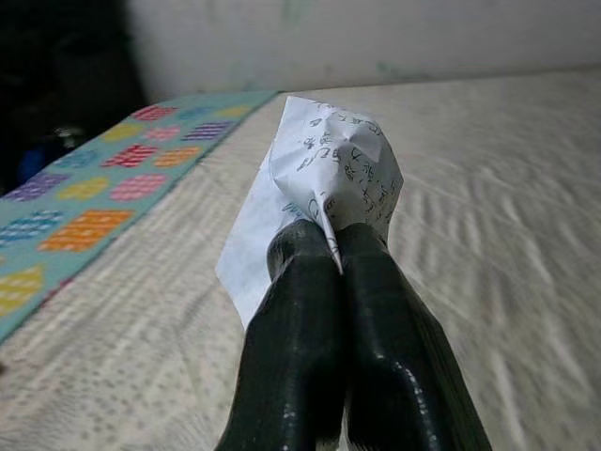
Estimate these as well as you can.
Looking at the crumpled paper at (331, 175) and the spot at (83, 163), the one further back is the spot at (83, 163).
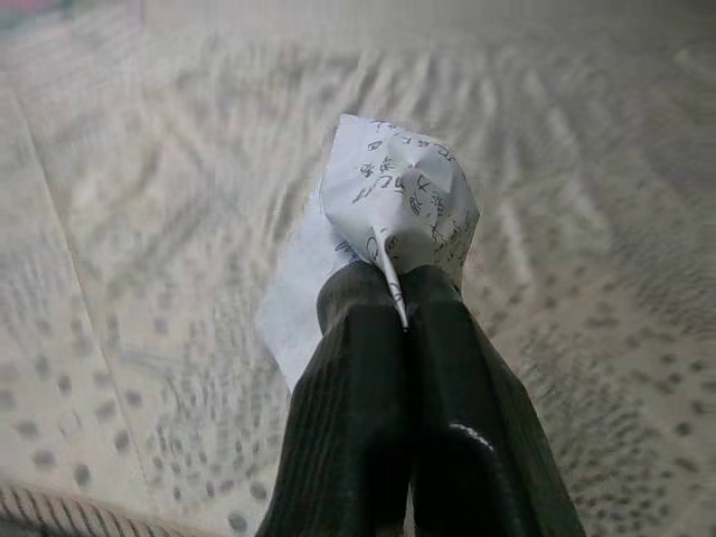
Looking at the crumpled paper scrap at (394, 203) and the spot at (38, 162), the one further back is the spot at (38, 162).
